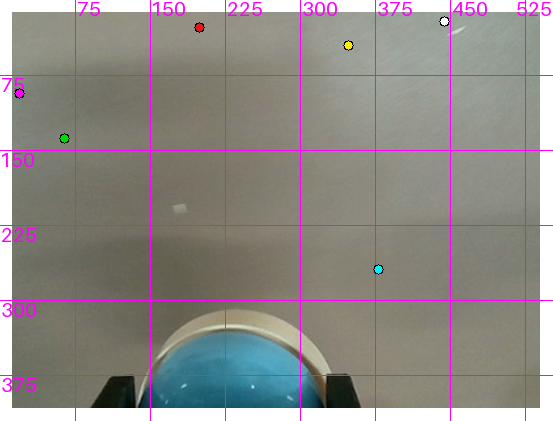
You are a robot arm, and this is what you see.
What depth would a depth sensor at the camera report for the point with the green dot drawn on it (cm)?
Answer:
26.9 cm
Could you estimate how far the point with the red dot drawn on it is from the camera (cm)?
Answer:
25.4 cm
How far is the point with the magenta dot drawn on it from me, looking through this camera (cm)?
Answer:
26.3 cm
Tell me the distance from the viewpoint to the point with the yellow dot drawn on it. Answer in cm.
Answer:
25.6 cm
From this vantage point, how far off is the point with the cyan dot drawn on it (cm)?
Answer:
28.5 cm
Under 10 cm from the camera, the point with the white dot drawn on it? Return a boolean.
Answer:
false
